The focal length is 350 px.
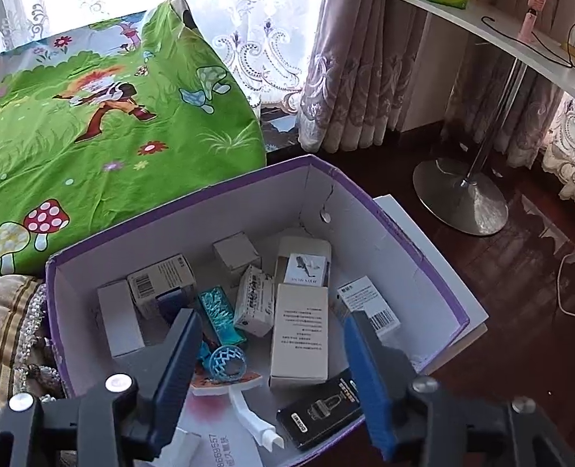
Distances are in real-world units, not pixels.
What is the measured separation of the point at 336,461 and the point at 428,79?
1.34 m

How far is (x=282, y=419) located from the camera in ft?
0.90

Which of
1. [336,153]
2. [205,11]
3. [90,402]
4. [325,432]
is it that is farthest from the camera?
[336,153]

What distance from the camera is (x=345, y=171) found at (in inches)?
51.14

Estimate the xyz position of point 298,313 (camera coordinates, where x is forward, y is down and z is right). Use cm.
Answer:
(32.6, 7.6, 1.0)

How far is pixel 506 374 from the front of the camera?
83.2 centimetres

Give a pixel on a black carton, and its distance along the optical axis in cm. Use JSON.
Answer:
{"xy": [320, 412], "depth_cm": 27.7}

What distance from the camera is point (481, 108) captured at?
4.361ft

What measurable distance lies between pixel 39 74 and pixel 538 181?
6.059 feet

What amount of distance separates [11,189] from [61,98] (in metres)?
0.24

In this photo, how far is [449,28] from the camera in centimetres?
105.4

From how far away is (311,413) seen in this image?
27.7 centimetres

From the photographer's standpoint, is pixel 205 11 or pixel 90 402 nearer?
pixel 90 402

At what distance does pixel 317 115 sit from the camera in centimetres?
111.0

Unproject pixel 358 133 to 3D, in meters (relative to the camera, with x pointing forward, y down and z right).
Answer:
(1.192, -0.354, 0.254)

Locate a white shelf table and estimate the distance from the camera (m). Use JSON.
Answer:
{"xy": [496, 28], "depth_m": 0.673}

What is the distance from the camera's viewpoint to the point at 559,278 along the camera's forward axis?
1.05 meters

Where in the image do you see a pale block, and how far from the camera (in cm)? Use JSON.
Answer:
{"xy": [178, 450], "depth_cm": 23.7}

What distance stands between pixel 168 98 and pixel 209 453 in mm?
438

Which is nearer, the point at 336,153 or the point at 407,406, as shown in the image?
the point at 407,406
